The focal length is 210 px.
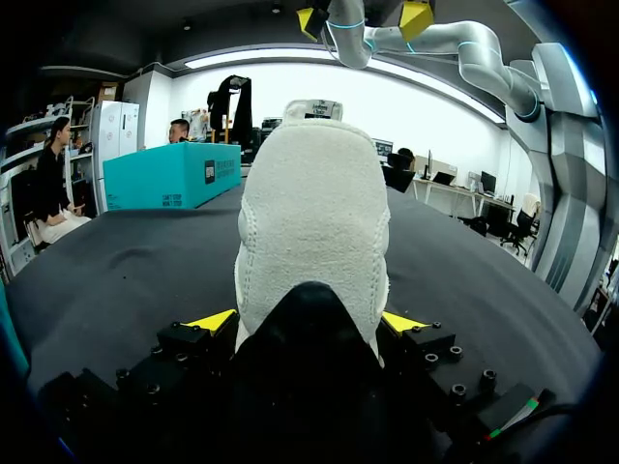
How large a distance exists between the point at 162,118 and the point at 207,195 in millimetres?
3609

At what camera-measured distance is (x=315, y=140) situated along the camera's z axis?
7.3 cm

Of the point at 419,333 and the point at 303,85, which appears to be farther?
the point at 303,85

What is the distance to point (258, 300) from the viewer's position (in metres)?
0.073

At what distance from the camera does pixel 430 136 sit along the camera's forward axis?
9.148 feet

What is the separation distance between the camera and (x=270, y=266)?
72 millimetres

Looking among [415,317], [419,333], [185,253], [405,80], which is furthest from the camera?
[405,80]

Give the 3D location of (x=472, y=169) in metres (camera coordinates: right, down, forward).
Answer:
(3.332, -1.362, 2.972)

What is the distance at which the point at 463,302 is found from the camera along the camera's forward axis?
0.498 ft

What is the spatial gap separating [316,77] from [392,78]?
126.8cm

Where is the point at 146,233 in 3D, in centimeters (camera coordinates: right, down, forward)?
(-25.4, -0.5, 24.8)

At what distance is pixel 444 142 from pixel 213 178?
12.847ft

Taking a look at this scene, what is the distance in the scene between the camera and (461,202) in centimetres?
331.3

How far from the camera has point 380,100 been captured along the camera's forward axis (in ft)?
8.503

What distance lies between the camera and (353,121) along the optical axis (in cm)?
276.3

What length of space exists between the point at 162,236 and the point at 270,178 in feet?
0.859

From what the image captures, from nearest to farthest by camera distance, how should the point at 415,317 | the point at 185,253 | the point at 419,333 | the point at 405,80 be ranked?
the point at 419,333
the point at 415,317
the point at 185,253
the point at 405,80

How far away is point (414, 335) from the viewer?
0.064 m

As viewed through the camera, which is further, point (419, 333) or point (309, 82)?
point (309, 82)

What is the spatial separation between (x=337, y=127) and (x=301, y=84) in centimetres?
337.1

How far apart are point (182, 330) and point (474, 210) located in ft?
14.515

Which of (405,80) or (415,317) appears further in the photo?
(405,80)

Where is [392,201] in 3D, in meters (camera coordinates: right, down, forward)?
(0.256, -0.107, 0.579)
